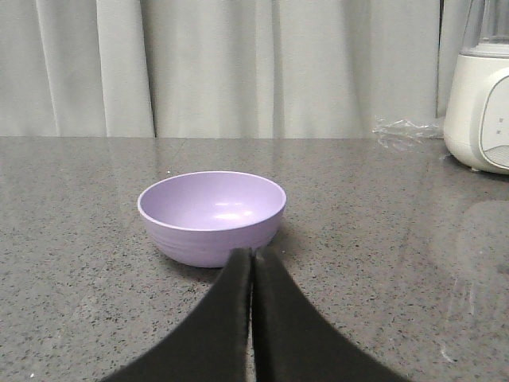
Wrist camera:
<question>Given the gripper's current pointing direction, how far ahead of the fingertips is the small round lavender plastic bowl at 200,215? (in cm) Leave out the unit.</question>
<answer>26.5</answer>
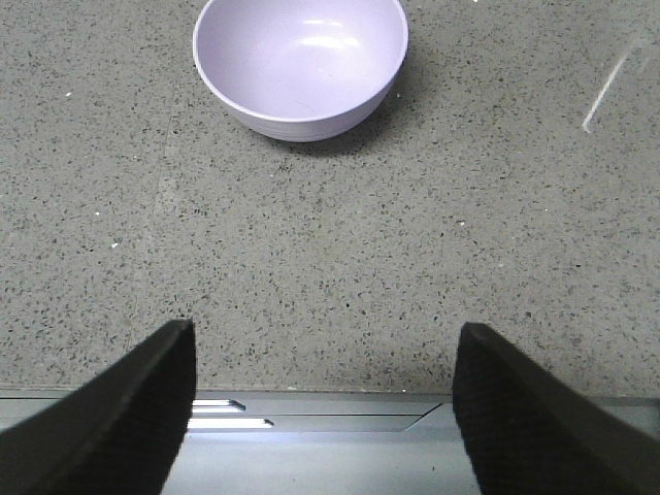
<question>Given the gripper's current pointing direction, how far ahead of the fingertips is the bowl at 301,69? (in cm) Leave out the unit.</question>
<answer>27.7</answer>
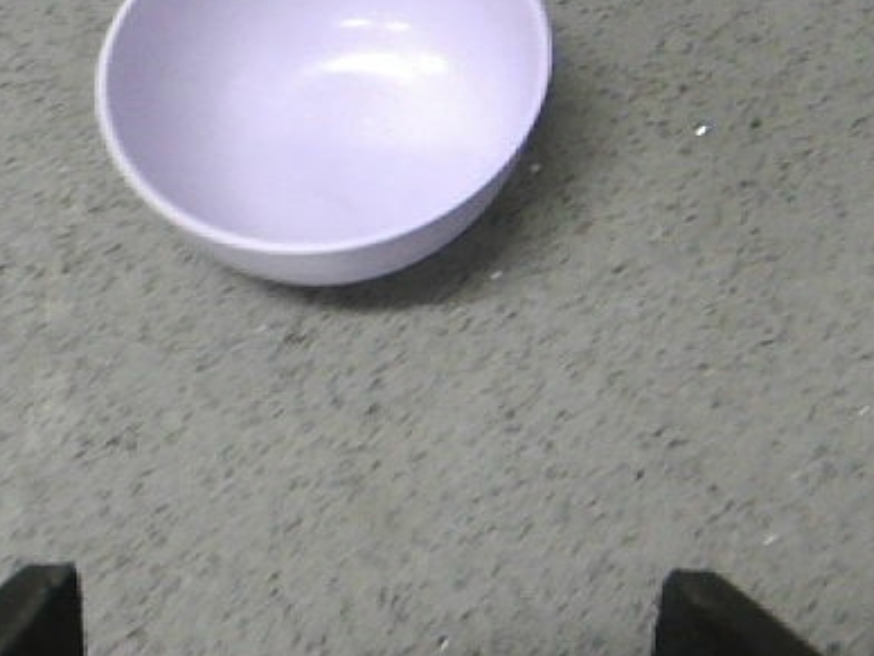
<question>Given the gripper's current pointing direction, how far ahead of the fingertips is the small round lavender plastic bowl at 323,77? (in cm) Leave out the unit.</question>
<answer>28.3</answer>
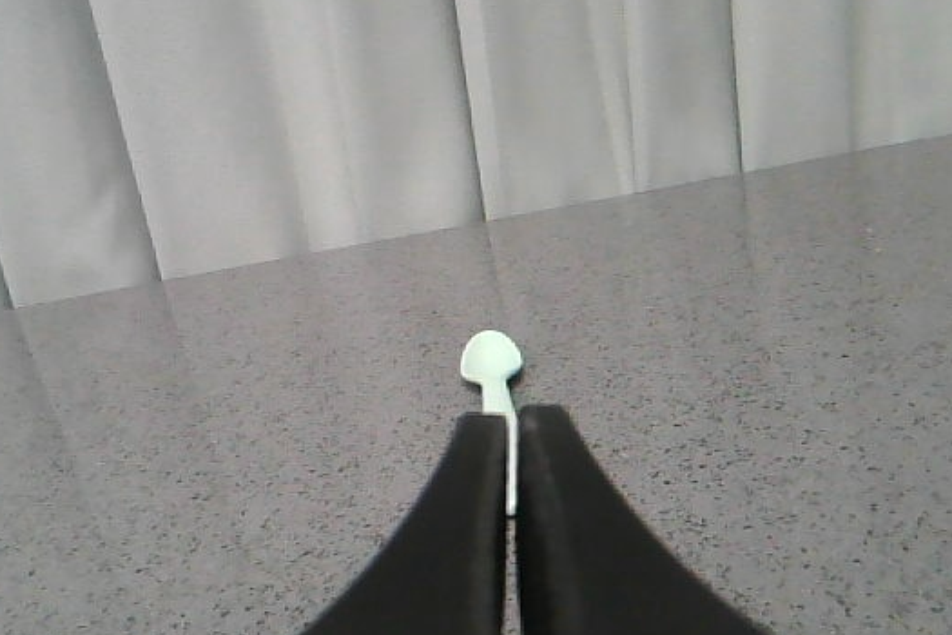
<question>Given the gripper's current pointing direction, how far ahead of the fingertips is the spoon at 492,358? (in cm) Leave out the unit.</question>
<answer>30.9</answer>
